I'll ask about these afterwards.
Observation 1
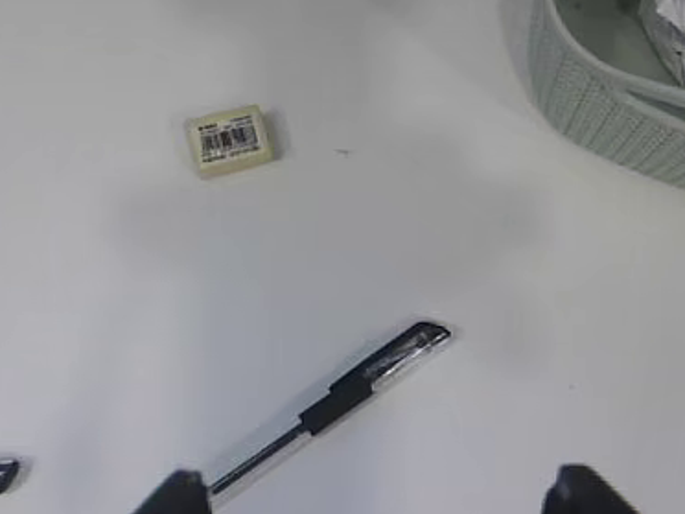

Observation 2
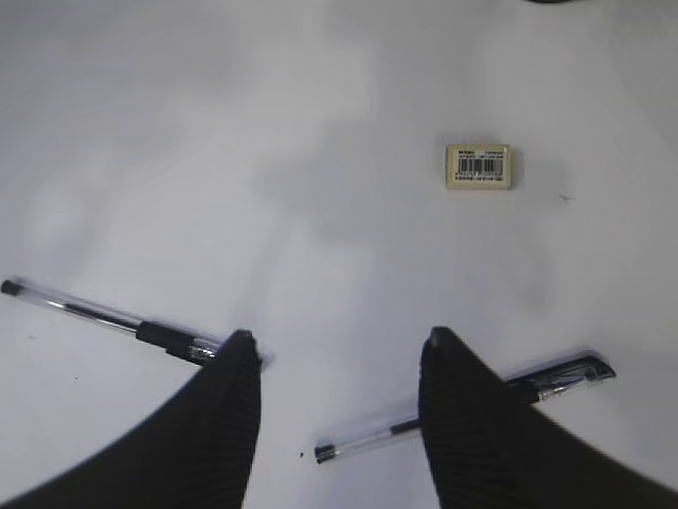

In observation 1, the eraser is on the left.
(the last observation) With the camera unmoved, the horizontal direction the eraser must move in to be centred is left.
